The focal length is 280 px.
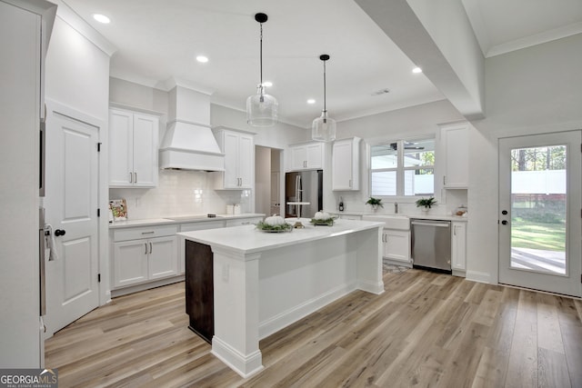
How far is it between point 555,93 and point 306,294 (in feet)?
12.9

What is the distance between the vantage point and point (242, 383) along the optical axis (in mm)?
1898

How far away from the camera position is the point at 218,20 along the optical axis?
2.78m

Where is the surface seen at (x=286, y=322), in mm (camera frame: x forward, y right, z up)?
(2723, -40, -1254)

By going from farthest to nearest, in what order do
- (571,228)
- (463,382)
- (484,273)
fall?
(484,273) → (571,228) → (463,382)

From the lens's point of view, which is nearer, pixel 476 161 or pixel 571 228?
pixel 571 228

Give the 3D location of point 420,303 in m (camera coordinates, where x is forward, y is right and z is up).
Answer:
(3.28, 1.52, -1.29)

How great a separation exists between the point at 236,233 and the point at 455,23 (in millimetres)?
2842

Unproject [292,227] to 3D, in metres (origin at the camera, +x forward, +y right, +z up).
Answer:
(2.82, 0.01, -0.34)

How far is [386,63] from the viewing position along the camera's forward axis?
12.1 feet

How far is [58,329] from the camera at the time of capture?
260 cm

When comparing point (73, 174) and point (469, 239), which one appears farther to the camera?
point (469, 239)

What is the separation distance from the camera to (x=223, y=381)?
1925 mm

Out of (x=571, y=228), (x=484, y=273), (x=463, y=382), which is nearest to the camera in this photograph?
(x=463, y=382)

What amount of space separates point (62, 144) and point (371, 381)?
3360 mm

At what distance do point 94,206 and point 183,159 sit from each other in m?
1.36

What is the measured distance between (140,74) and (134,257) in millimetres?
2552

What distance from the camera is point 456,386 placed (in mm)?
1869

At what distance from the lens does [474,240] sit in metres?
4.11

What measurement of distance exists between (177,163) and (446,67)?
3.49 metres

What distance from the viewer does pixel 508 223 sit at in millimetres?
3795

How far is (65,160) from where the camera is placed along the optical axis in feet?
8.96

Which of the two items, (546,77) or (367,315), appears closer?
(367,315)
